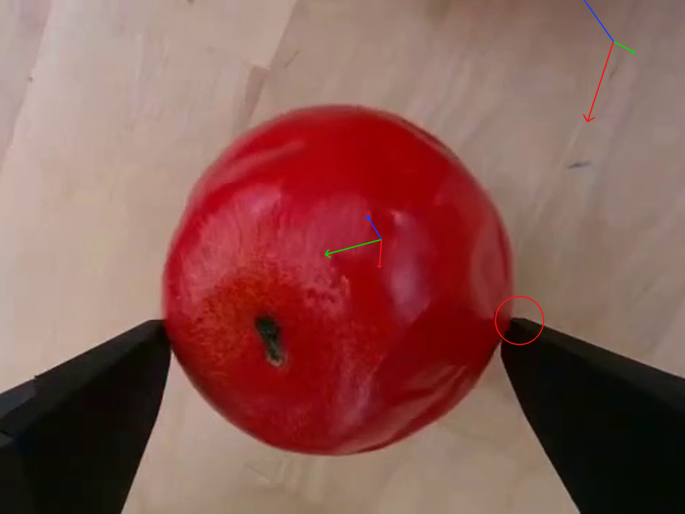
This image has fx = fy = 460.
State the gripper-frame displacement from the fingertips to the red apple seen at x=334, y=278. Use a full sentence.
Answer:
To bring the fingertips to the red apple seen at x=334, y=278, the gripper must move 0.2 centimeters to the left, 2.3 centimeters up and 1.8 centimeters back.
